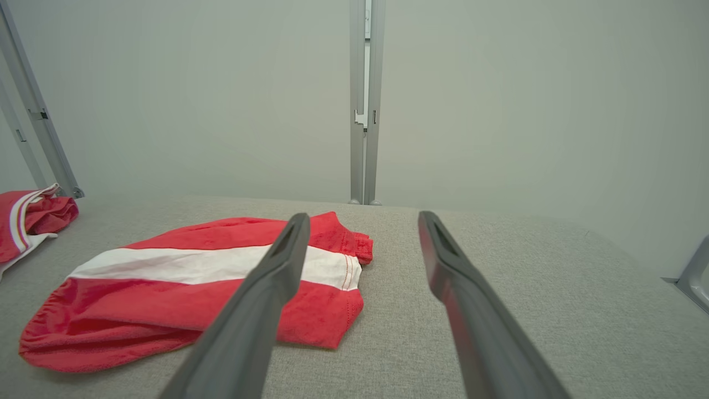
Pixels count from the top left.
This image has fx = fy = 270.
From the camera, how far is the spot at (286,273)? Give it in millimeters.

84 mm.

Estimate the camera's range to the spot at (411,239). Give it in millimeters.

395 mm.

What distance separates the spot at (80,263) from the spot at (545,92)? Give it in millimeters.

926 mm.

